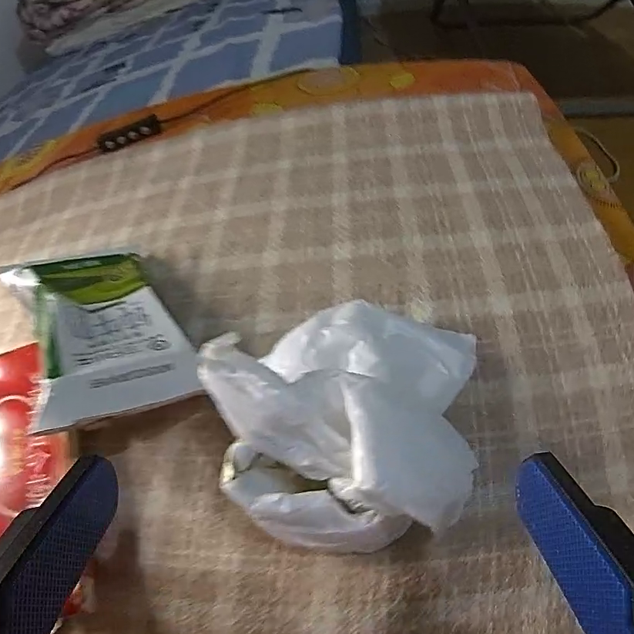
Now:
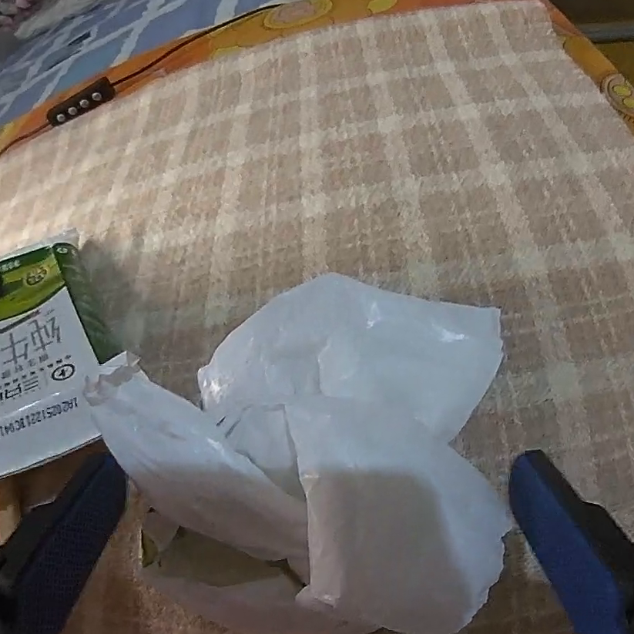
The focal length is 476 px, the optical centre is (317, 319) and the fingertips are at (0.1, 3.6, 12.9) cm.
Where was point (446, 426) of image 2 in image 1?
[437, 405]
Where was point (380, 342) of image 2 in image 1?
[393, 347]
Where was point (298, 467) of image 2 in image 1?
[346, 409]
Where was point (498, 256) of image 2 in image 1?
[477, 299]
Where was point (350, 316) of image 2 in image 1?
[372, 329]
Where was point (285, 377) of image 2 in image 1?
[331, 365]
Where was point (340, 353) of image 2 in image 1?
[366, 352]
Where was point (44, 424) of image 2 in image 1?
[145, 380]
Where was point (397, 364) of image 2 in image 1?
[405, 362]
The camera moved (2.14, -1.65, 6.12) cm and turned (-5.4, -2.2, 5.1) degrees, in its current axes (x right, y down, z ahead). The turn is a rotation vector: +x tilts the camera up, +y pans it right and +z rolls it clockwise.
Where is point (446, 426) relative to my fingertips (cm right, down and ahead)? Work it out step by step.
Match in image 1: (437, 405)
Lens distortion: small
Corrected for the turn = (437, 405) rotated by (5.4, 2.2, -5.1) degrees = (460, 348)
Parallax in y = 348 - 426 = -78 px
Pixels from centre = 348 - 319 = 29 px
Depth = (focal length · move down - pixels from centre · move ahead) / parallax = (476 · (-1.65) - 29 · 6.12) / (-78) = (-785.4 - 177.48) / (-78) = -962.88 / (-78) = 12.3 cm
Right of the camera ≈ 3.5 cm
Down from the camera ≈ 2.9 cm
From the fingertips = (right, down, depth) - fingertips = (3.5, 2.9, 12.3) - (0.1, 3.6, 12.9) = (3.4, -0.7, -0.6) cm
If I closed now, would that point be between the fingertips? maybe
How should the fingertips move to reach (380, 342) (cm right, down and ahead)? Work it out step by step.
Match in image 1: (393, 347)
Lens distortion: small
Corrected for the turn = (393, 347) rotated by (5.4, 2.2, -5.1) degrees = (412, 294)
Parallax in y = 294 - 342 = -48 px
Pixels from centre = 294 - 319 = -25 px
Depth = (focal length · move down - pixels from centre · move ahead) / parallax = (476 · (-1.65) - (-25) · 6.12) / (-48) = (-785.4 - (-153)) / (-48) = -632.4 / (-48) = 13.2 cm
Right of the camera = (x - centre x) · depth / focal length = (380 - 317) · 13.2 / 476 = 1.7 cm
Down from the camera = (y - centre y) · depth / focal length = (342 - 319) · 13.2 / 476 = 0.6 cm
From the fingertips = (right, down, depth) - fingertips = (1.7, 0.6, 13.2) - (0.1, 3.6, 12.9) = (1.6, -3.0, 0.3) cm
If I closed now, would that point be between the fingertips? no
